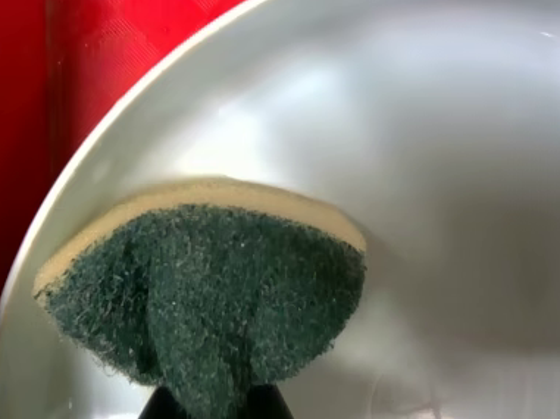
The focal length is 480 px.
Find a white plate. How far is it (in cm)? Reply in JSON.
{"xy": [440, 87], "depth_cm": 9.7}
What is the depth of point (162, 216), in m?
0.09
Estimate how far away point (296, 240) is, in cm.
8.7
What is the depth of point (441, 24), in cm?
9.4
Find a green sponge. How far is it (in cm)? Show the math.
Location: (205, 285)
Edges: (113, 210), (317, 355)
Span in pixels = √((317 − 113)² + (355 − 210)²) = 250 px
Physical span ≈ 4.6 cm
Distance = focal length × physical span / span in pixels = 480 × 4.6 / 250 = 8.8 cm
